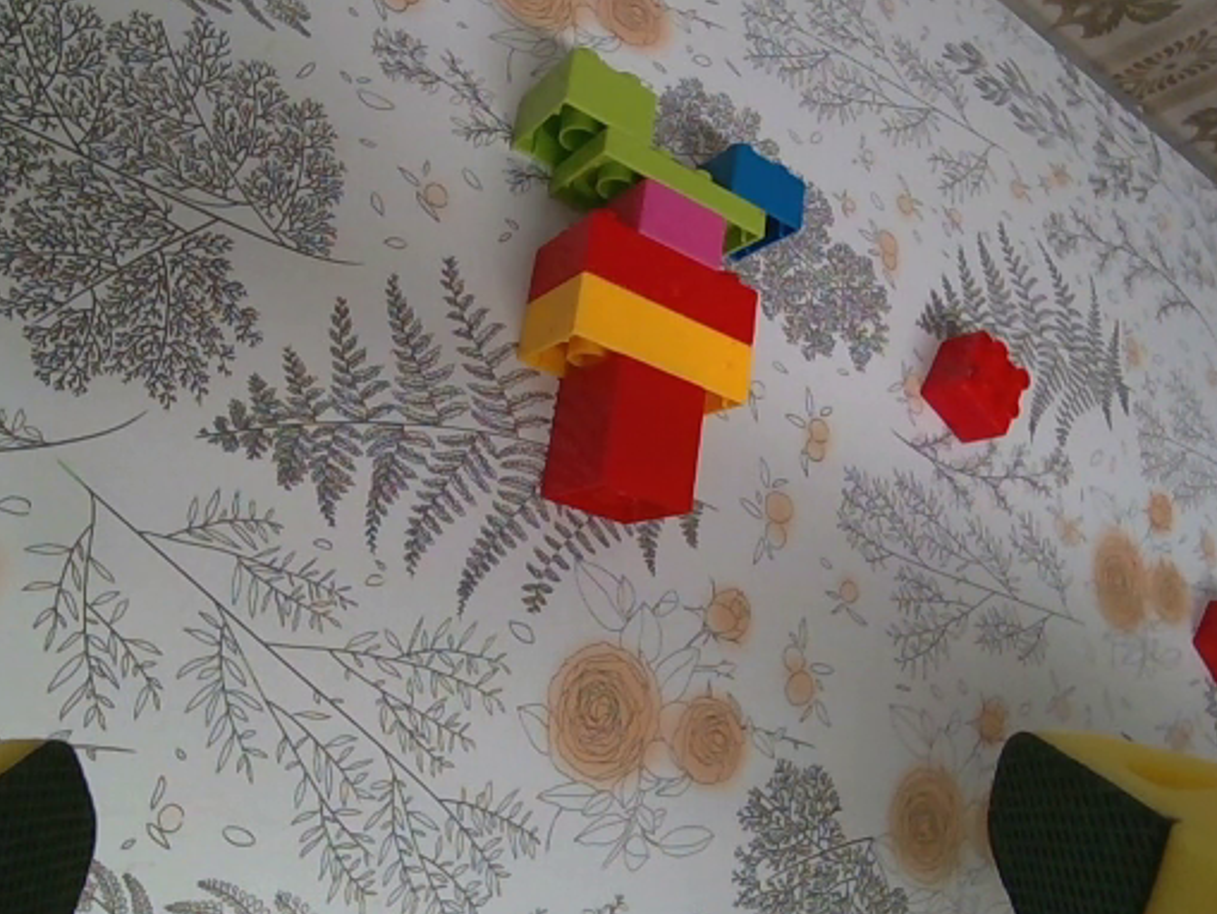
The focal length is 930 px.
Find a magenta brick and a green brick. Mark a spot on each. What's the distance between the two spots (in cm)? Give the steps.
Magenta brick: pixel (651, 209), depth: about 27.5 cm
Green brick: pixel (584, 96), depth: about 27.2 cm
Difference across the image: about 3.8 cm
Depth difference = 27.5 - 27.2 = 0.3 cm
Total distance = sqrt(difference across the image^2 + depth difference^2) = sqrt(3.8^2 + 0.3^2) = 3.8 cm
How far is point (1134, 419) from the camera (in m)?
0.455
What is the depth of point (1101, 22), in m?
0.511
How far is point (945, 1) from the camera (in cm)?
43.7
